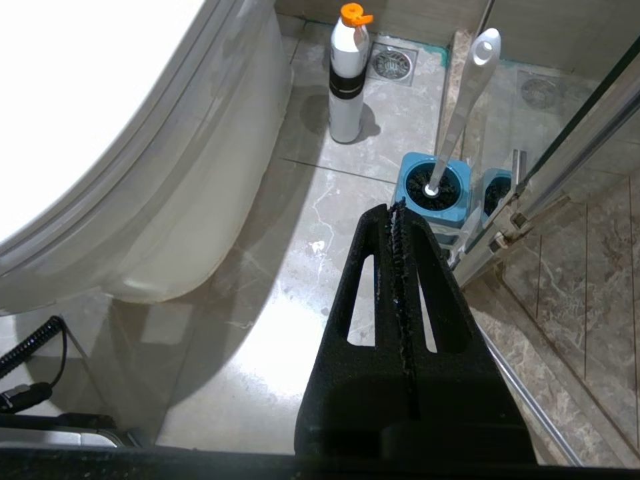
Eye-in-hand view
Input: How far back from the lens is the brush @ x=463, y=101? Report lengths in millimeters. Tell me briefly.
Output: From where the picture was taken, the brush @ x=463, y=101 is about 397 mm away.
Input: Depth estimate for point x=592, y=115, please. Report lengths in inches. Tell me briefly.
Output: Point x=592, y=115 is at a depth of 11.4 in.
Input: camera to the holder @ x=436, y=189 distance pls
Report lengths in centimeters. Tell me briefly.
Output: From the viewpoint of this photo, the holder @ x=436, y=189 is 57.5 cm away.
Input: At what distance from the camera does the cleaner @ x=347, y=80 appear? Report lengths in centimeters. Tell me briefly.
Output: The cleaner @ x=347, y=80 appears at a camera distance of 65.1 cm.
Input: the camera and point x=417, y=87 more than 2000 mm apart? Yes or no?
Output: no
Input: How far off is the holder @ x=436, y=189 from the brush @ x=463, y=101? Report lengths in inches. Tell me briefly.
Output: The distance of the brush @ x=463, y=101 from the holder @ x=436, y=189 is about 7.5 in.
